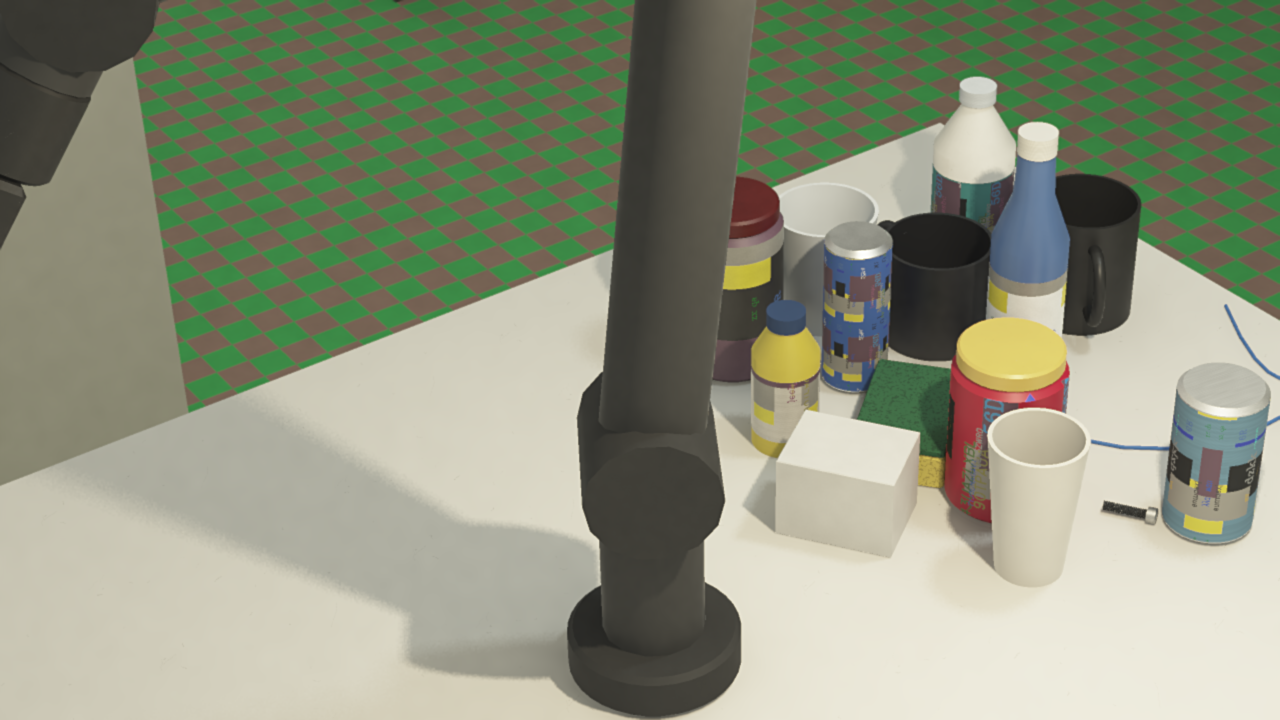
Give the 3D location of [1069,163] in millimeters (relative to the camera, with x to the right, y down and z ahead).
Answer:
(632, -289, 3622)

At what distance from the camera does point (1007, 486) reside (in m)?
1.719

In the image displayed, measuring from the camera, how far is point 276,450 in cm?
193.0

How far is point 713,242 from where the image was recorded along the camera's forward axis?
1492 mm

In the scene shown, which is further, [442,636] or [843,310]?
[843,310]

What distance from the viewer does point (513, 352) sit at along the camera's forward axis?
2.035 meters

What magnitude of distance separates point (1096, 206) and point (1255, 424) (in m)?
0.366

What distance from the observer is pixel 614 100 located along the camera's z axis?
12.527 feet

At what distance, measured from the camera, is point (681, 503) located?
1.574 metres

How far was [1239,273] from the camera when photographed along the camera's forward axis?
3362 millimetres

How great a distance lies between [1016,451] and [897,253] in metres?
0.318

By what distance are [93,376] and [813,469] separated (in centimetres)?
141.0

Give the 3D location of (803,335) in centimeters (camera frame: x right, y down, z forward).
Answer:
(12.4, -1.9, 186.1)

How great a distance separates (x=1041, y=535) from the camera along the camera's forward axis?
1.736 metres

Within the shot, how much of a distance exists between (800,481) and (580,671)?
0.761ft

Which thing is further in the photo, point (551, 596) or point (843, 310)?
point (843, 310)

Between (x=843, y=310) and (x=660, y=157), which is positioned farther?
(x=843, y=310)
